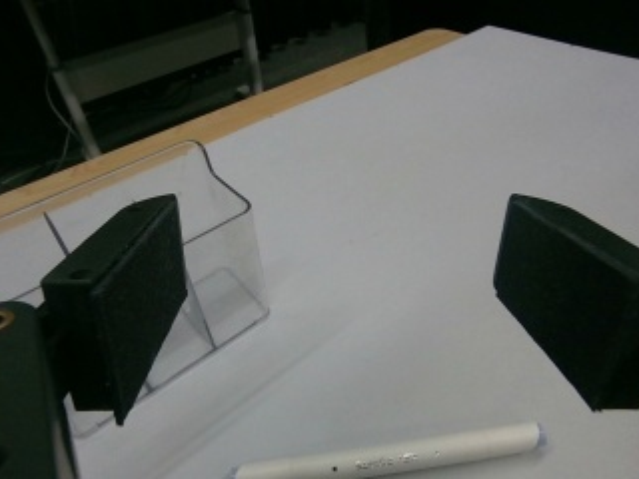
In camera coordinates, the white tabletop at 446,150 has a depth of 41 centimeters.
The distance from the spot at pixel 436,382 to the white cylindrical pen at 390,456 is 5 centimeters.
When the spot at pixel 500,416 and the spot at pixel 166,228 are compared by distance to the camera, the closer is the spot at pixel 166,228.
